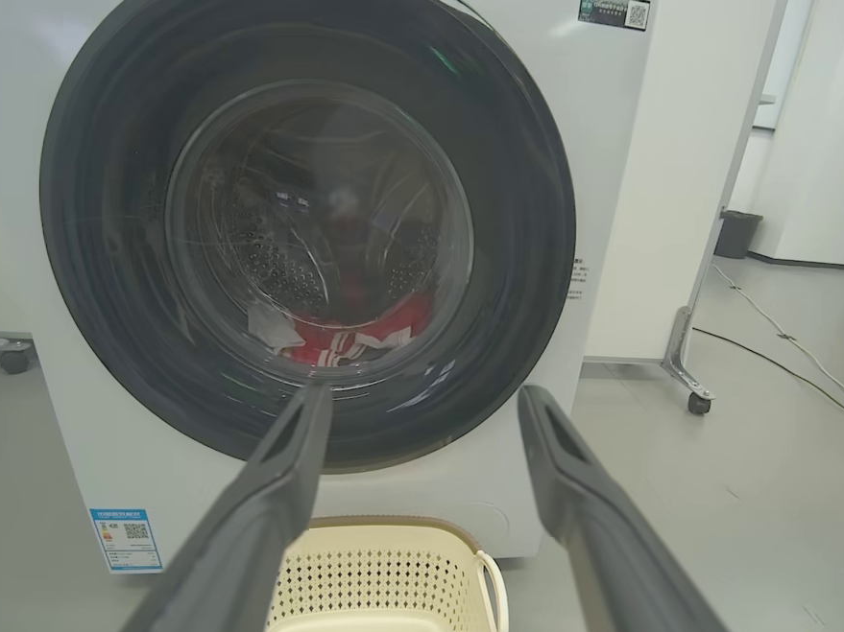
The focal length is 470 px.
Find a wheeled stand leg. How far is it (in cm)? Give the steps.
Pixel: (673, 360)
Opposite edges: (673, 326), (696, 413)
Size in pixels = sqrt((696 - 673)^2 + (413 - 326)^2) = 90 px
Actual size ≈ 24.1 cm
Distance from the camera = focal length * actual size / size in pixels = 470 * 24.1 / 90 = 125.9 cm
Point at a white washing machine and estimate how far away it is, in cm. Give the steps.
Pixel: (284, 153)
Opposite edges: (21, 278), (597, 278)
Size in pixels = 597 - 21 = 576 px
Actual size ≈ 57.1 cm
Distance from the camera = focal length * actual size / size in pixels = 470 * 57.1 / 576 = 46.6 cm
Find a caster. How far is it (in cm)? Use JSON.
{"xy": [698, 405], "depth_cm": 119.4}
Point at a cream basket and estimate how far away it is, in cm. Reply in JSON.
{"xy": [382, 601], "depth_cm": 60.9}
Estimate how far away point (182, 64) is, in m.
0.376
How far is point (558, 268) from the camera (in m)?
0.445
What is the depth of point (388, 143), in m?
0.442
